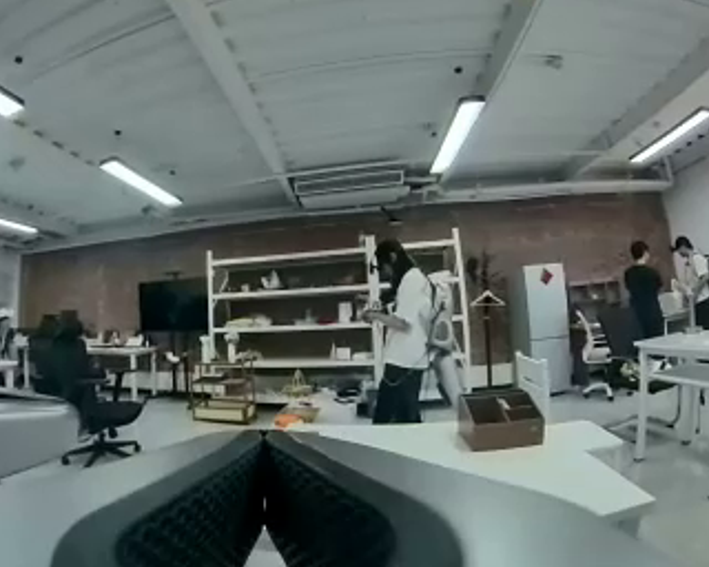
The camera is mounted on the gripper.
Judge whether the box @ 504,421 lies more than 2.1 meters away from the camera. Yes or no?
No.
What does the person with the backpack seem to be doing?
They seem to be standing by the shelves and looking at something in their hands.
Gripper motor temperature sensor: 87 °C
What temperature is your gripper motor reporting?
87 °C
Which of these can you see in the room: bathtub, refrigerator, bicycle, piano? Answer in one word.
Refrigerator
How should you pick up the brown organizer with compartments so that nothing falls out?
Keep it upright and level
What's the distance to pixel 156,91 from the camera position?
1.98 meters or so.
